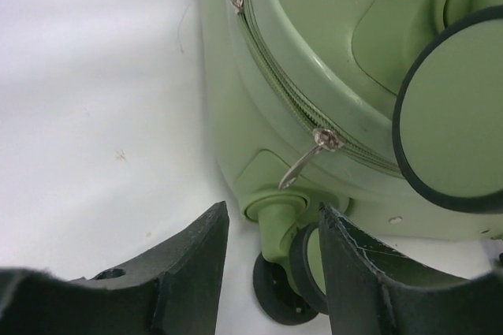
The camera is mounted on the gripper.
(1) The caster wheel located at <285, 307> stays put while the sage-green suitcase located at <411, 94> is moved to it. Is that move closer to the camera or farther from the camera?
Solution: farther
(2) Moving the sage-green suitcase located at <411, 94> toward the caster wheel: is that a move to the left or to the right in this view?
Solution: left
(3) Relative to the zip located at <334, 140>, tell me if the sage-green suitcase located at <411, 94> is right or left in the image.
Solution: right
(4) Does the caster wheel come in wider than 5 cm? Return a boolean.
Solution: false
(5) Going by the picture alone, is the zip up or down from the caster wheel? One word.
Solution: up
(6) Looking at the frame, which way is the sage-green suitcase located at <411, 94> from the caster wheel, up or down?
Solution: up
